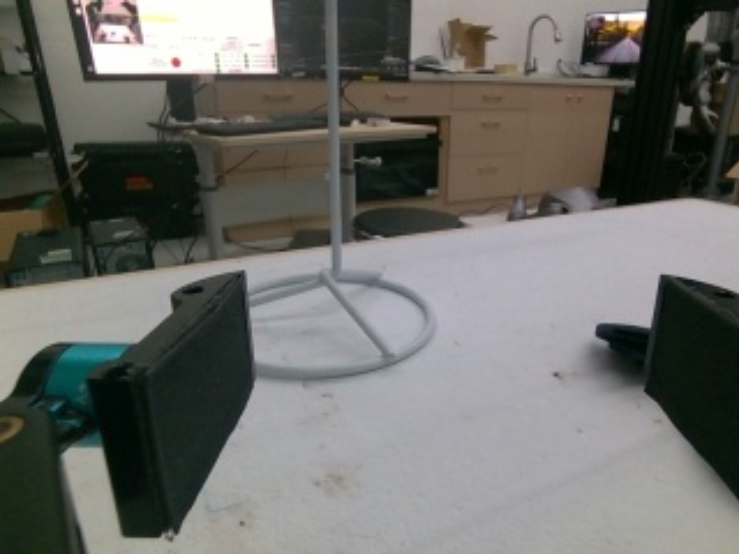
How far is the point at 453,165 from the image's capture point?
296.4 cm

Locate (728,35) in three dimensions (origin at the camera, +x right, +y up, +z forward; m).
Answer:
(2.016, 1.355, 2.668)

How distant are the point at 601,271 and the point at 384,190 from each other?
2.58 metres

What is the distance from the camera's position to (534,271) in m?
0.39

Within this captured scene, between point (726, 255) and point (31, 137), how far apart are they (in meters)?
2.74

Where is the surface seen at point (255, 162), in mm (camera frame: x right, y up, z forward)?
(-595, 603, 2684)

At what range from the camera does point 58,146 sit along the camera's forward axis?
2416 mm

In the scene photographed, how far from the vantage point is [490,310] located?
324 millimetres

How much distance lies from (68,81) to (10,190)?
60.4 cm

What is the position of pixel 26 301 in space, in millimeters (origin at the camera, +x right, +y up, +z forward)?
(-226, -16, 345)

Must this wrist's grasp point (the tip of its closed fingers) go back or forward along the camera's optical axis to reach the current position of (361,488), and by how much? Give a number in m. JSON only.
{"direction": "forward", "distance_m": 0.068}

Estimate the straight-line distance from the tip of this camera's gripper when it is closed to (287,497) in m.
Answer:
0.11

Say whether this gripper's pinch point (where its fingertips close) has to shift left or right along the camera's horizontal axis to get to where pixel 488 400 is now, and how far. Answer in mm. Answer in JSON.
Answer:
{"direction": "right", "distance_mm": 39}

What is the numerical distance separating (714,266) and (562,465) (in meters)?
0.31

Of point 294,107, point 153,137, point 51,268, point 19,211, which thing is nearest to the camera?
point 51,268

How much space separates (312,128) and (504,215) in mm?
1722

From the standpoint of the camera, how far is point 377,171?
287.1cm

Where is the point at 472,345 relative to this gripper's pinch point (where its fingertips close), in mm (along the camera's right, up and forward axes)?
(42, -31, 167)

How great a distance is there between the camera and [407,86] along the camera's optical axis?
8.784ft

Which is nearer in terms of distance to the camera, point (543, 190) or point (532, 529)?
point (532, 529)

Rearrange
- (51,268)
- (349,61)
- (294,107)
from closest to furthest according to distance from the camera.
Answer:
1. (51,268)
2. (349,61)
3. (294,107)

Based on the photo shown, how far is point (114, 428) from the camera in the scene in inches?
2.57

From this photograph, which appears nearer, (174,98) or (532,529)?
(532,529)

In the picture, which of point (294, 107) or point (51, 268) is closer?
point (51, 268)

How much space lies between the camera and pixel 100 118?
2.68 m

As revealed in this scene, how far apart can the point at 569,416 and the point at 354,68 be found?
1.88 m

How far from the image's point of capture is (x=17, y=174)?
8.257ft
